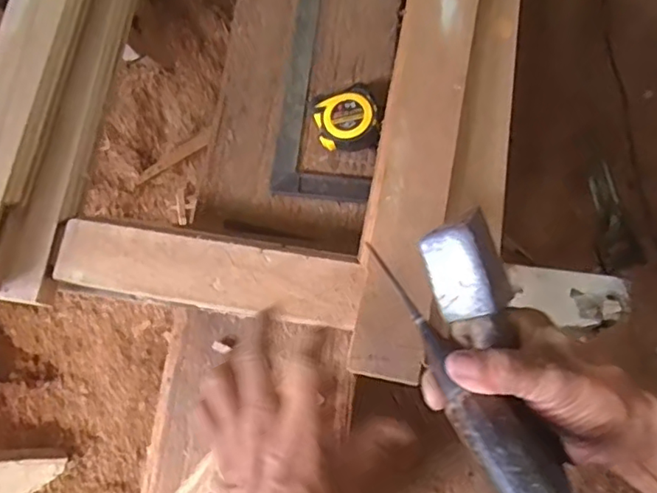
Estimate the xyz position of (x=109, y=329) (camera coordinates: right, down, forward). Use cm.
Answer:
(-42.5, 16.1, 113.7)

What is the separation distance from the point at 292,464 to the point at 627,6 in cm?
141.5

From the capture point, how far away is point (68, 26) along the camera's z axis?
595 mm

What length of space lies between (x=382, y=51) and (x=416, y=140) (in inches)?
7.34

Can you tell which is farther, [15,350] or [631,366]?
[631,366]

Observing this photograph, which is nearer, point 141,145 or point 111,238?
point 111,238

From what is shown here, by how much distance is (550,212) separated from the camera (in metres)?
1.31

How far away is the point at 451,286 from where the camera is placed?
0.36m

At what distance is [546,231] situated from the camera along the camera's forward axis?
1.31 meters

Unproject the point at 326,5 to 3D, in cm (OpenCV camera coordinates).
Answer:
(-0.3, -28.7, 69.8)

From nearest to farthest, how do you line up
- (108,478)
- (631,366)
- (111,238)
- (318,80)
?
(111,238), (318,80), (108,478), (631,366)

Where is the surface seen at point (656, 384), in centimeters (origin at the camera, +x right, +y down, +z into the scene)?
(69.7, 29.2, 123.8)

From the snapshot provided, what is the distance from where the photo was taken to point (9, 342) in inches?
43.53

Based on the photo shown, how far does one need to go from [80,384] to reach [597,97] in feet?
4.13

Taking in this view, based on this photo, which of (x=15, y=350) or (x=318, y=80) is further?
(x=15, y=350)

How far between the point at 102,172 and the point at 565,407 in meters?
0.98

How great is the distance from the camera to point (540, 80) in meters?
1.32

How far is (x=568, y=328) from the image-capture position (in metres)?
0.57

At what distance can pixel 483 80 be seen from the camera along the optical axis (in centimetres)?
58.5

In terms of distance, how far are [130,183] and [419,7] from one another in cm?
74.0

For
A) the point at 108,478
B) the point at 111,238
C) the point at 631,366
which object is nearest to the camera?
the point at 111,238

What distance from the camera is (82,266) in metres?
0.56

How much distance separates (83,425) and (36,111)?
73.1cm
